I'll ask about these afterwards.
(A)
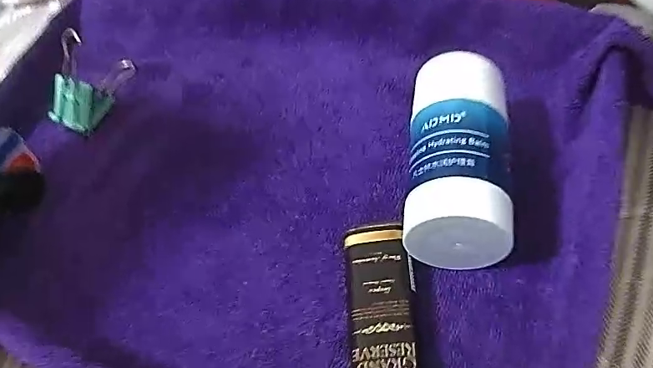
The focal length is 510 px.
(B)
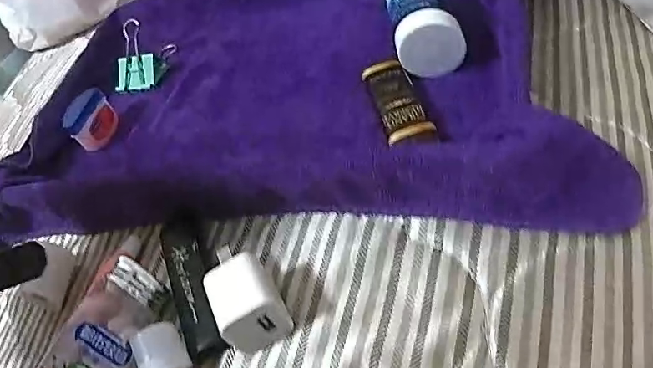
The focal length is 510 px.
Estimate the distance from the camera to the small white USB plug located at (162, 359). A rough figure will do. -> The image puts the small white USB plug located at (162, 359) at a depth of 19 cm.
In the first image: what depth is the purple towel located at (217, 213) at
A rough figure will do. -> The image puts the purple towel located at (217, 213) at a depth of 20 cm.
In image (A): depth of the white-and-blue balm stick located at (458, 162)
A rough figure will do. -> Along the camera's viewing axis, the white-and-blue balm stick located at (458, 162) is 16 cm out.
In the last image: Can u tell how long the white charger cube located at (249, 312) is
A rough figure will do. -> The overall length of the white charger cube located at (249, 312) works out to 4 cm.
